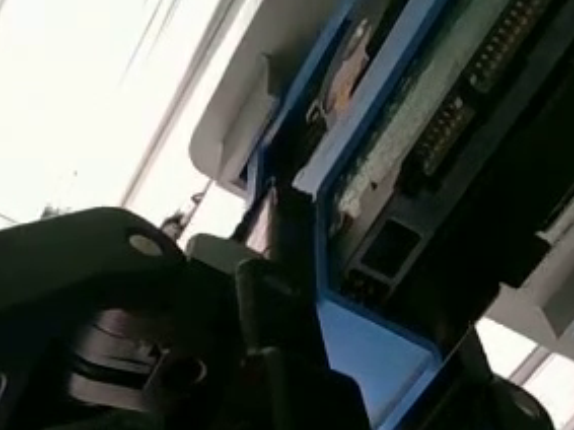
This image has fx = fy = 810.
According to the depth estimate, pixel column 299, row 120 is twenty-two centimetres from the camera.
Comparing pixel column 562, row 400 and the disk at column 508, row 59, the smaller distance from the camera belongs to the disk at column 508, row 59.
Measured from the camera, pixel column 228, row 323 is eleven centimetres away.
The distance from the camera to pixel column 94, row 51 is twenty-eight centimetres.
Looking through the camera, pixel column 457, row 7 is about fourteen centimetres away.
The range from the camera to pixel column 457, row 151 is twelve centimetres.
